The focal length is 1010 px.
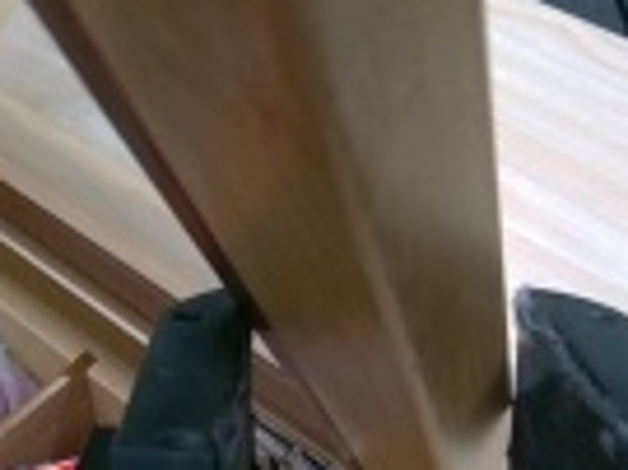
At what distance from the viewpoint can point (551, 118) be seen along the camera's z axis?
0.36 meters

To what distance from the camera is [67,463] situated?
17.3cm

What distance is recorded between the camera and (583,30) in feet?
1.32

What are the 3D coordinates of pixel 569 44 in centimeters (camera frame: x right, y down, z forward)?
(9.8, -7.3, 39.6)

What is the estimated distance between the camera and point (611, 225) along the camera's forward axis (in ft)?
1.07

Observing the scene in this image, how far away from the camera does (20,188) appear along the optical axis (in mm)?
201

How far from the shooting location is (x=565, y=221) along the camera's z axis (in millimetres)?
327

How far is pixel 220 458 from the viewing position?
72mm

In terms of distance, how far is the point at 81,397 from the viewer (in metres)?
0.18

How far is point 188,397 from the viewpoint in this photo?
0.254ft

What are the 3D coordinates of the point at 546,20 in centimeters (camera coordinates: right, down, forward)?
(9.1, -8.4, 40.7)

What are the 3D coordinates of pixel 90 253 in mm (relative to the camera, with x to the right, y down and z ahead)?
(-43, 4, 195)
